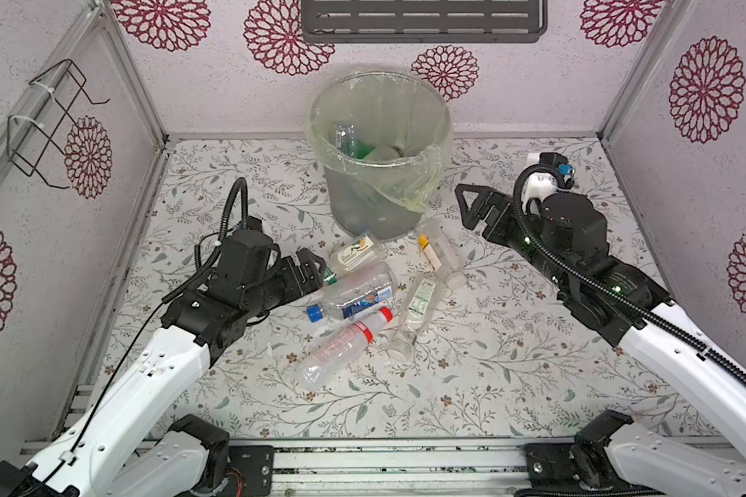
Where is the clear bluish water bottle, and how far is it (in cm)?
(345, 134), 93.7 cm
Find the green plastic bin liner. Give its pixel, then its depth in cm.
(390, 134), 105.4 cm
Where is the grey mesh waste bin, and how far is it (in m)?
(380, 137), 1.056 m
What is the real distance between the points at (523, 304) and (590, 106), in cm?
59.0
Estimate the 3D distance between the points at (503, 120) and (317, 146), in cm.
63.7
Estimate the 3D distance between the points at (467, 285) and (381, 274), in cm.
17.6
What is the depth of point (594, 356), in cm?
87.3
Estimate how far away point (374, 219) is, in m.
1.02
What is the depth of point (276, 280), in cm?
70.7
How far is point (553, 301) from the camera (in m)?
0.95
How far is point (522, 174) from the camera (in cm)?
58.7
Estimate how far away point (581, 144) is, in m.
1.23
